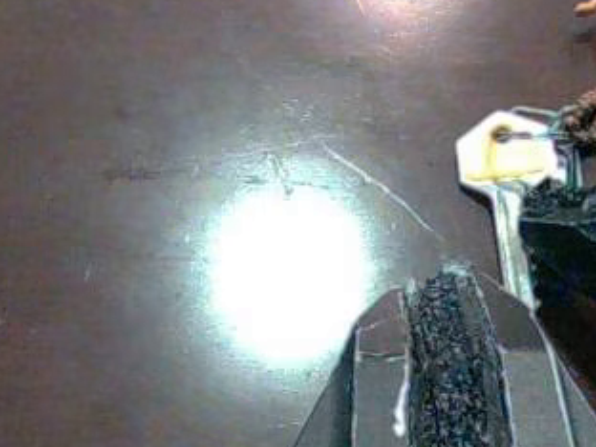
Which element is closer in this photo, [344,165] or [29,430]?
[29,430]

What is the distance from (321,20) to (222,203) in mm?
62

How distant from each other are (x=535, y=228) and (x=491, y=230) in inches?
0.64

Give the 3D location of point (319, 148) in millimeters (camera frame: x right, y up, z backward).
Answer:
(5, 18, -181)

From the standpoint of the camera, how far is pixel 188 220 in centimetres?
17.0

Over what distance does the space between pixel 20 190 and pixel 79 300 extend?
0.102 feet

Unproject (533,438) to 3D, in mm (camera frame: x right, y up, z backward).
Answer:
(23, -21, -73)

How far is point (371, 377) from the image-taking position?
0.273ft

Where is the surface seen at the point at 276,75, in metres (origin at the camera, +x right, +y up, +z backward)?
(-0.005, 0.037, -0.192)

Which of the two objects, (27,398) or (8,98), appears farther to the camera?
(8,98)

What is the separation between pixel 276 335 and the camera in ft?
0.513

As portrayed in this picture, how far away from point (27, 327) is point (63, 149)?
0.142ft

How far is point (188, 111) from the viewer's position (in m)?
0.186

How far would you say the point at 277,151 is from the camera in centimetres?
18.0

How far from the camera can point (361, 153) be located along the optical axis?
0.180m

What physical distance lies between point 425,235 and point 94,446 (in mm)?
79

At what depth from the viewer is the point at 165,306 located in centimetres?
15.9

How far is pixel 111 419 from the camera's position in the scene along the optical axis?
0.147 m

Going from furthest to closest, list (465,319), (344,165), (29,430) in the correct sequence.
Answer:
(344,165), (29,430), (465,319)

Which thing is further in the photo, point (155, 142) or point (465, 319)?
point (155, 142)

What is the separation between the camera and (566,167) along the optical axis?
7.05 inches

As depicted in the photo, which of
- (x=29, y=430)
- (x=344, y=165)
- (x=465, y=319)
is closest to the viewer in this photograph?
(x=465, y=319)
